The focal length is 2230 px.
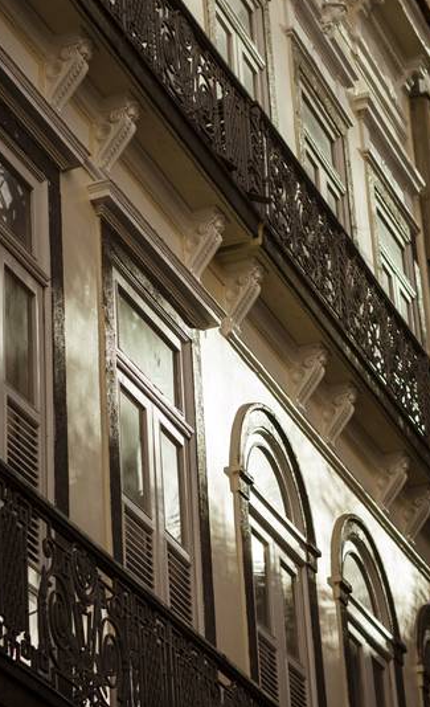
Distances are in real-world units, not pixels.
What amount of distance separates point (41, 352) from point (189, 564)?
7.46ft

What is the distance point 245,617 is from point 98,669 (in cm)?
381

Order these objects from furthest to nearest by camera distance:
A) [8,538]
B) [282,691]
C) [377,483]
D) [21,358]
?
[377,483]
[282,691]
[21,358]
[8,538]

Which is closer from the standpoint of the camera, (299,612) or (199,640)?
(199,640)

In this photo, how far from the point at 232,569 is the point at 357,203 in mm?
6932

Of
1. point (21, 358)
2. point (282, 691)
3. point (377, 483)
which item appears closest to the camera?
point (21, 358)

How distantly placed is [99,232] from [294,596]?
395 centimetres

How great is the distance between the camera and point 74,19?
14212mm

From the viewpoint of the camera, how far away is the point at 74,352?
13.7 m

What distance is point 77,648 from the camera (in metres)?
11.5

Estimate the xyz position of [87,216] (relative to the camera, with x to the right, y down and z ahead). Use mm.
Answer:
(-816, -880, 14290)

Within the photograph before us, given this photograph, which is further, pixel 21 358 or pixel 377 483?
pixel 377 483

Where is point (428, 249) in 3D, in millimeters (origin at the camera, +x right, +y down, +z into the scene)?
(2280, -1112, 23849)

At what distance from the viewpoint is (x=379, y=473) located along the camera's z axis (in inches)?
776

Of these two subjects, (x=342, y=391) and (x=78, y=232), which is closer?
(x=78, y=232)

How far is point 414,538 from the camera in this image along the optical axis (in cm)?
2047

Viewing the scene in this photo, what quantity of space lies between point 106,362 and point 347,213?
7628 mm

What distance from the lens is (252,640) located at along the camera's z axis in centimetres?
1550

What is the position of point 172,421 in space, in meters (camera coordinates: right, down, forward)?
(-0.29, 0.46, 15.09)

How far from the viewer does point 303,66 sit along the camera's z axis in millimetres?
20680

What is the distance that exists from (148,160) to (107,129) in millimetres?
722

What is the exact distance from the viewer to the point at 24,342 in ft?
43.1

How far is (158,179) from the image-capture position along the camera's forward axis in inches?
614
